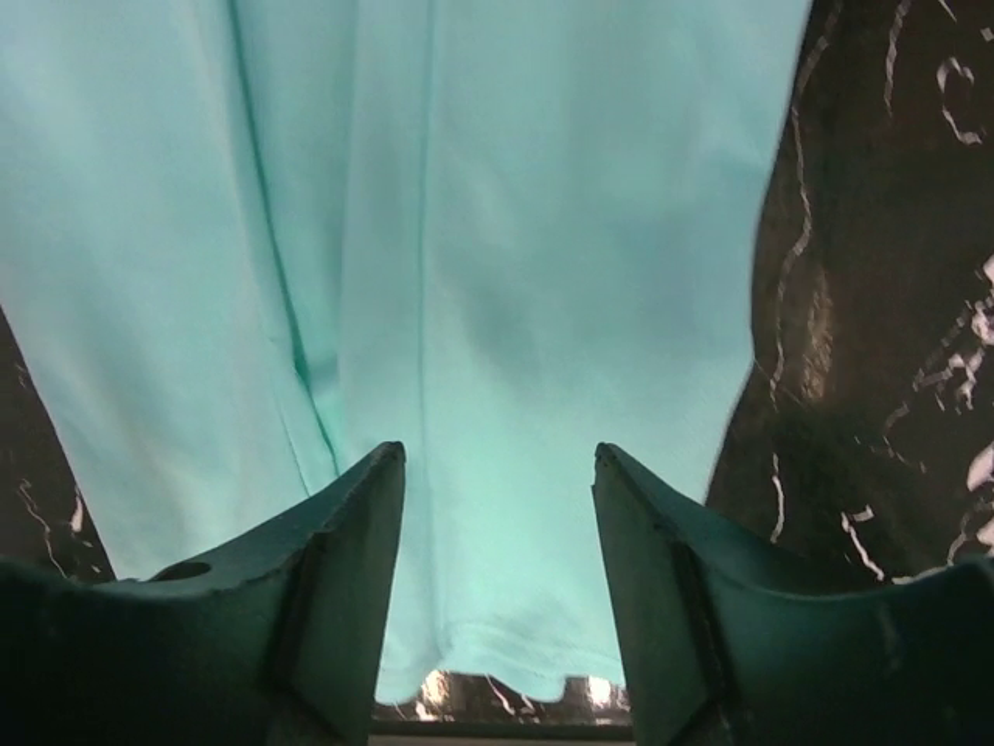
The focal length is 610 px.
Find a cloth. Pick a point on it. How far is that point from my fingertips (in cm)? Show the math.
Where the fingertips would meet: at (495, 459), depth ≈ 14.9 cm
Cloth: at (308, 232), depth ≈ 18.4 cm
Ahead = object depth − fingertip depth = 18.4 − 14.9 = 3.5 cm
Right of the fingertips ≈ -5.7 cm
Down from the fingertips ≈ -6.4 cm
Straight-line distance = √(ahead² + right² + down²) = √(3.5² + (-5.7)² + (-6.4)²) = 9.3 cm
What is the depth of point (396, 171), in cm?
17.2
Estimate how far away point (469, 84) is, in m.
0.163
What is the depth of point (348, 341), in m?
0.195
